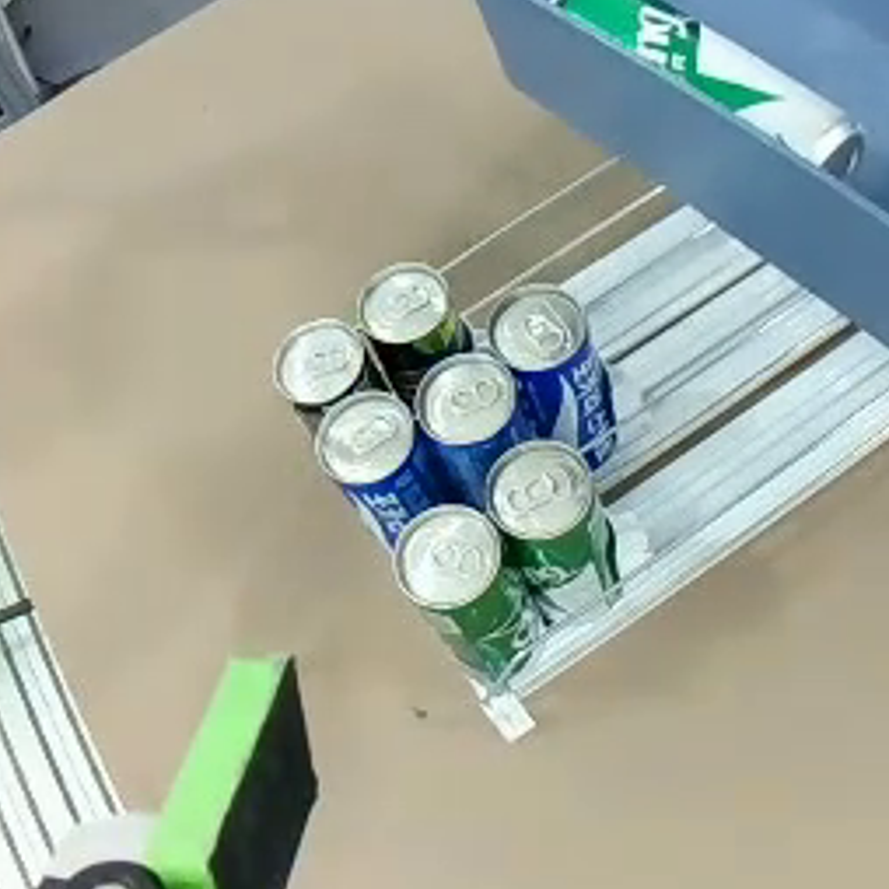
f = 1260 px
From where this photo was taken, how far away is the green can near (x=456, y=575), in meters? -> 0.578m
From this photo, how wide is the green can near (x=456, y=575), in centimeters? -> 4.5cm
